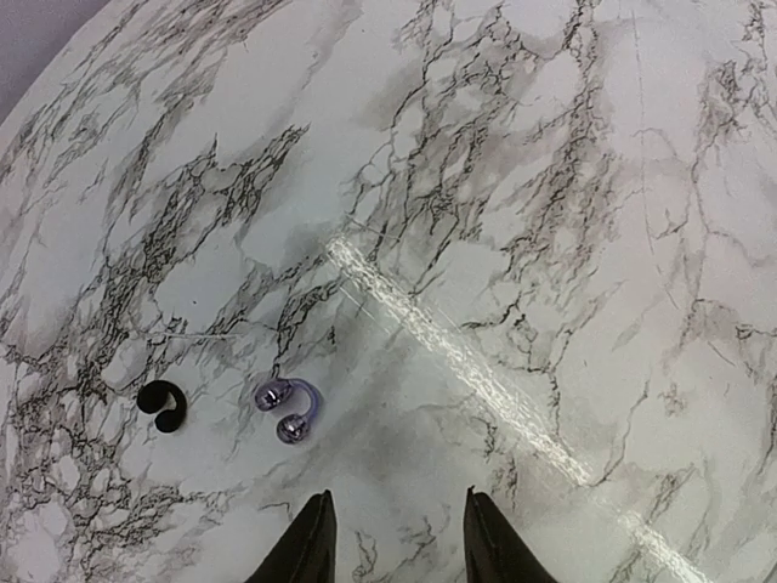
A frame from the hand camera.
### Compared with the silvery earbud at (273, 394), does the marble at (481, 218) have more room between it and the photo's top edge?
[a] no [b] yes
a

### Tap the silvery earbud at (273, 394) on its side nearest the marble at (481, 218). Does it scoot right or left as the camera sees it?
[a] left [b] right
a

### If this photo were mirrored left-to-right, would the silvery earbud at (273, 394) appear on the left or right of the marble at (481, 218)?
[a] left [b] right
b

